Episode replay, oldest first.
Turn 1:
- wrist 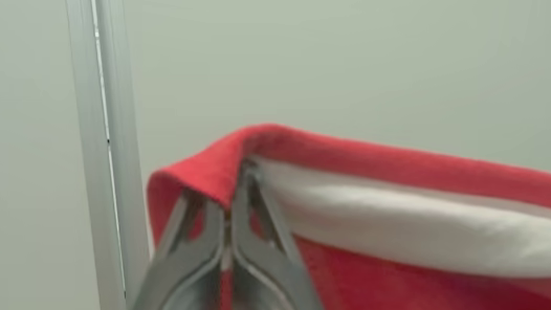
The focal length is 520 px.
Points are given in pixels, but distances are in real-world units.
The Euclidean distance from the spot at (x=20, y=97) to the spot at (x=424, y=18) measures sixty-seven centimetres.
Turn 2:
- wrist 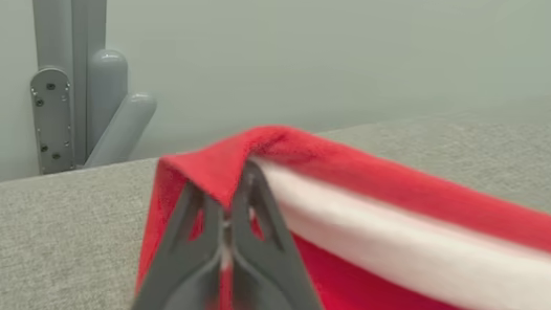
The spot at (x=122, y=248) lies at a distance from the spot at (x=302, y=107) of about fifty-one centimetres.
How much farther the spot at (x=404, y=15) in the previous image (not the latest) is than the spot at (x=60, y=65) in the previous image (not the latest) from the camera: twenty-seven centimetres.
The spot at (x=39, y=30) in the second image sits forty-three centimetres from the camera.
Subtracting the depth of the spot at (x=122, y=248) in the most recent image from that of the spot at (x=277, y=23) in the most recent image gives thirty-eight centimetres.
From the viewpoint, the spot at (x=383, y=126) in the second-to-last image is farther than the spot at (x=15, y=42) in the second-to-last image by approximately twenty-seven centimetres.
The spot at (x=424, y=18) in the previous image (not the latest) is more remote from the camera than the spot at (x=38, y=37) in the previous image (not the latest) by thirty-one centimetres.
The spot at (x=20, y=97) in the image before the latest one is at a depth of fifty-nine centimetres.
